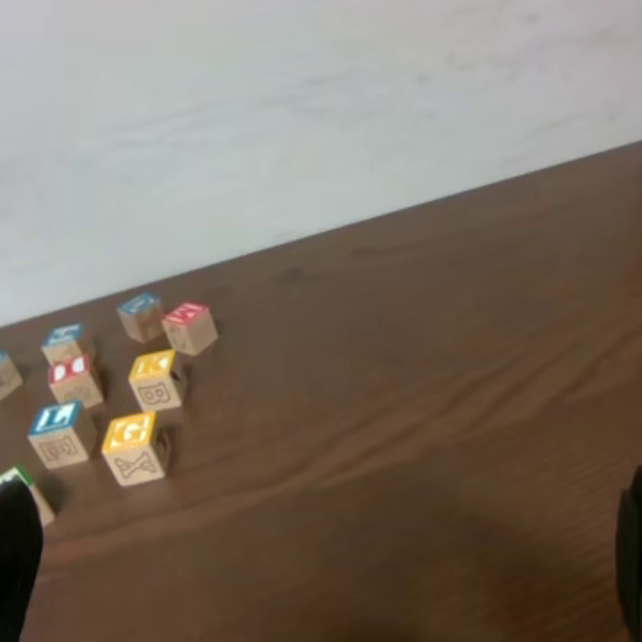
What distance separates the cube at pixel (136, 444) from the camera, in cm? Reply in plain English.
Looking through the camera, the cube at pixel (136, 444) is about 34.2 centimetres away.
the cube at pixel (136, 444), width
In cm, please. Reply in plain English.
The cube at pixel (136, 444) has a width of 3.8 centimetres.
